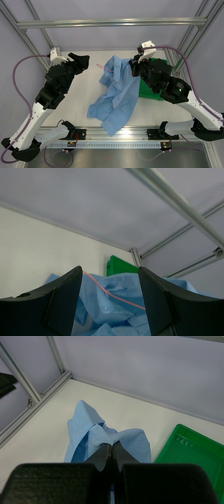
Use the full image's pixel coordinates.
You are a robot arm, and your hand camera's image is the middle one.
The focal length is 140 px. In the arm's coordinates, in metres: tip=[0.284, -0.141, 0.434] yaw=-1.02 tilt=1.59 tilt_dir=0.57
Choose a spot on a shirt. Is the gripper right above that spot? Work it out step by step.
Shirt: at (119, 308)
Where the gripper would land: (21, 334)
Error right in the image ≈ 0.135 m
Error up in the image ≈ 0.031 m
Image right, in the arm's axes = (cos(yaw), sin(yaw)) = (cos(-1.02), sin(-1.02)) = (0.523, -0.852)
Image up, in the arm's axes = (-sin(yaw), cos(yaw)) = (0.852, 0.523)
Move = error right × image right + error up × image up = 0.135 × (0.523, -0.852) + 0.031 × (0.852, 0.523) = (0.097, -0.099) m
Goal = tip + move = (0.284, -0.141) + (0.097, -0.099) = (0.381, -0.240) m
Length of the move = √(0.097² + (-0.099)²) = 0.139 m
Lined up (within 0.02 m)? 0.139 ≥ 0.02, so no
